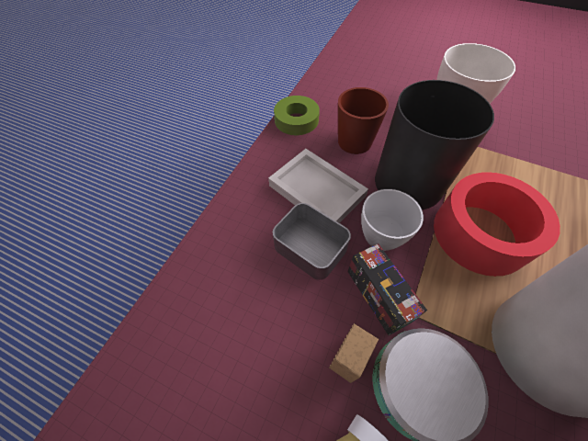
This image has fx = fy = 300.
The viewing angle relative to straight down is 33 degrees.
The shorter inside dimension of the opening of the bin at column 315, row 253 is 5 cm.
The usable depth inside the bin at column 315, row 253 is 3 cm.
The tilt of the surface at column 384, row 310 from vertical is 1 degree.
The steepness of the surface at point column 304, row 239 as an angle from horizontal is 0 degrees.
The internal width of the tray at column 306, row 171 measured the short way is 5 cm.
